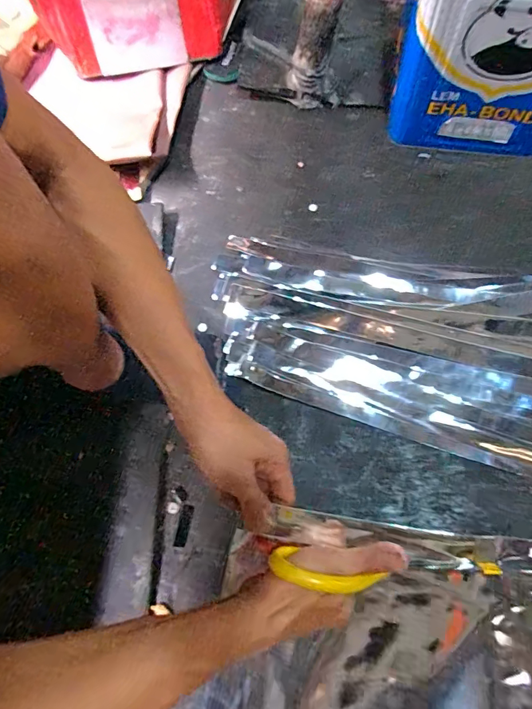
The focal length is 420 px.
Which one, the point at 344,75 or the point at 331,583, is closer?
the point at 331,583

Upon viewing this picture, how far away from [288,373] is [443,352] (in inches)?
7.72

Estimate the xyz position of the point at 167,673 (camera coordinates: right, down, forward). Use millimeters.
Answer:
(-63, 206, 319)

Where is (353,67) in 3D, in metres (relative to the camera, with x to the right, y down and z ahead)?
(0.149, -0.496, 0.644)

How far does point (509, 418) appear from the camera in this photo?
49.0cm

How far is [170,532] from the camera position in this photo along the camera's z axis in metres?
0.514

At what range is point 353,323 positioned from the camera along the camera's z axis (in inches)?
20.78

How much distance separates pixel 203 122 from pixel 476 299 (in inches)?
19.56

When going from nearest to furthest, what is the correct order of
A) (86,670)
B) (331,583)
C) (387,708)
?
(86,670) < (331,583) < (387,708)

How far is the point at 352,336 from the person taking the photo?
0.529m

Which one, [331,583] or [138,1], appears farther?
[138,1]

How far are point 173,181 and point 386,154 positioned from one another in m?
0.332

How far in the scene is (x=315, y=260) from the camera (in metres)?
0.557

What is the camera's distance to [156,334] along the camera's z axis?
0.348 m

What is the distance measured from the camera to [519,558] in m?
0.450

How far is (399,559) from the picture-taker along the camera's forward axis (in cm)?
35.3

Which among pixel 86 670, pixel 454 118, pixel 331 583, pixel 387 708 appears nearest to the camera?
pixel 86 670

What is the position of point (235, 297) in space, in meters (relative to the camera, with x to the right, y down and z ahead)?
(-0.038, -0.078, 0.536)

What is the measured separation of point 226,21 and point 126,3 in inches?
5.82

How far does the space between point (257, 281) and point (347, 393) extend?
18.3 cm

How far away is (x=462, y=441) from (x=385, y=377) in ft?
0.370

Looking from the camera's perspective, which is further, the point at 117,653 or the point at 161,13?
the point at 161,13

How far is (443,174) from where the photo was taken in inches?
22.97
